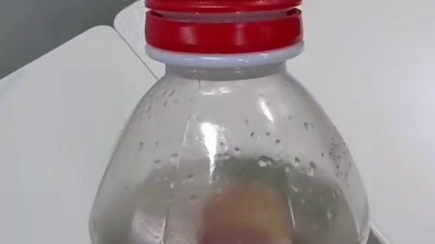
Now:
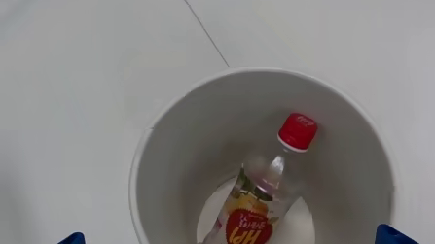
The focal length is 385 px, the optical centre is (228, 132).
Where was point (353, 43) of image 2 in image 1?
[338, 94]
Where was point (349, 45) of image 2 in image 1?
[334, 97]
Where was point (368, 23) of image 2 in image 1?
[350, 70]
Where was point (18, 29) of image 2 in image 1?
out of view
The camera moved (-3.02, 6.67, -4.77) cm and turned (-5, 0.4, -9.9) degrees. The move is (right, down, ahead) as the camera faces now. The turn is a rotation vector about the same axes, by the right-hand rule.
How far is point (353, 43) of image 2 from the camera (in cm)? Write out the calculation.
In image 1: (338, 94)
Lens distortion: small
With the camera's turn undone = (338, 94) rotated by (5, -0.4, 9.9) degrees = (344, 80)
Disparity in y = 80 - 43 = 37 px
Pixels from centre = 80 - 132 = -52 px
Depth = (focal length * move down - pixels from centre * move ahead) / disparity = (385 * 6.67 - (-52) * (-4.77)) / 37 = (2567.95 - 248.04) / 37 = 2319.91 / 37 = 62.7 cm
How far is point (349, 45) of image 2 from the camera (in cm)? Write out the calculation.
In image 1: (334, 97)
Lens distortion: small
With the camera's turn undone = (334, 97) rotated by (5, -0.4, 9.9) degrees = (340, 82)
Disparity in y = 82 - 45 = 37 px
Pixels from centre = 82 - 132 = -50 px
Depth = (focal length * move down - pixels from centre * move ahead) / disparity = (385 * 6.67 - (-50) * (-4.77)) / 37 = (2567.95 - 238.5) / 37 = 2329.45 / 37 = 63.0 cm
